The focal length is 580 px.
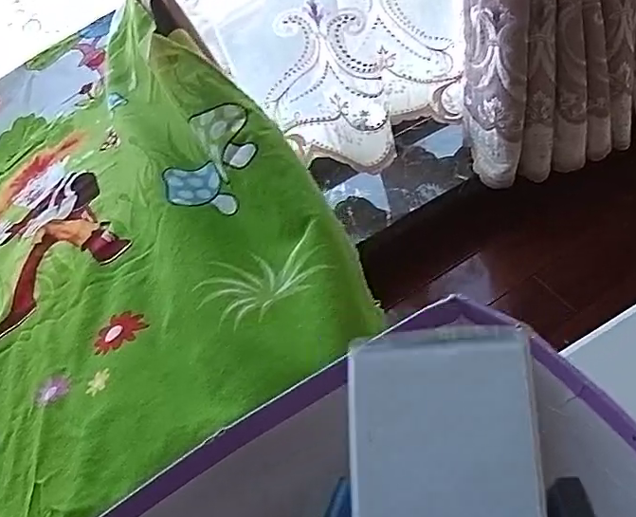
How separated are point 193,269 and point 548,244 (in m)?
0.893

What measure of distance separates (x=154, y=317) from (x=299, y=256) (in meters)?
0.088

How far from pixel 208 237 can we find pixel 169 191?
60 millimetres

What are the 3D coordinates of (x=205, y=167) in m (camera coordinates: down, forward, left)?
(-0.058, 0.364, 0.073)

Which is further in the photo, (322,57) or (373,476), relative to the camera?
(322,57)

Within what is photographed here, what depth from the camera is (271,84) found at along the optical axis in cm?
93.7

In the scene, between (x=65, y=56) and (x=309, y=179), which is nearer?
(x=309, y=179)

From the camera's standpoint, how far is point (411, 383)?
0.097 m

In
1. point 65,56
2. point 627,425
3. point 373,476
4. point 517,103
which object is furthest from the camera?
point 517,103

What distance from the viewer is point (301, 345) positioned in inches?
10.54

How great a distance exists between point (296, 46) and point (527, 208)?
0.567m

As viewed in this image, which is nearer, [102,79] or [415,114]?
[102,79]

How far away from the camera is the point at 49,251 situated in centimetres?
40.7

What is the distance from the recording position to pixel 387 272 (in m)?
1.127

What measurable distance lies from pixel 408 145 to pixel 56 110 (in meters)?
0.765

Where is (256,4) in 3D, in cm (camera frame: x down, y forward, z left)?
(-38.7, 83.4, 10.9)

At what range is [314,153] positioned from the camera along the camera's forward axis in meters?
1.045

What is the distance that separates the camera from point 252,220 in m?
0.331

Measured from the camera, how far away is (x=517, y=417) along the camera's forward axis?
89 mm

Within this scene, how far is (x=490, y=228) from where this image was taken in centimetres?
112.4

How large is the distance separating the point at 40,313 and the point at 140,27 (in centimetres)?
23.2

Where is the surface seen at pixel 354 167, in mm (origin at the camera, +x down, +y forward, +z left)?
(-171, 1091, -66)

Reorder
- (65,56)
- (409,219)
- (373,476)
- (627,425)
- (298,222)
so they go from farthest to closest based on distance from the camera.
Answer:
(409,219) > (65,56) > (298,222) > (627,425) > (373,476)
